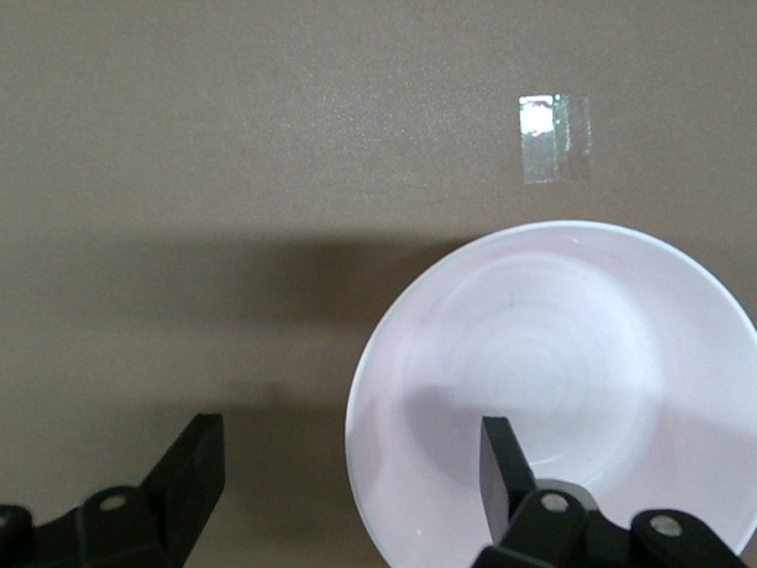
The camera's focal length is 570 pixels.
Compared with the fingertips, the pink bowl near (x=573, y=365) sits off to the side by 0.074 m to the right.
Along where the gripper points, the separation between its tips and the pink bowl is 0.030 m.
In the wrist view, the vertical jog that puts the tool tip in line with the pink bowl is 0.011 m up.
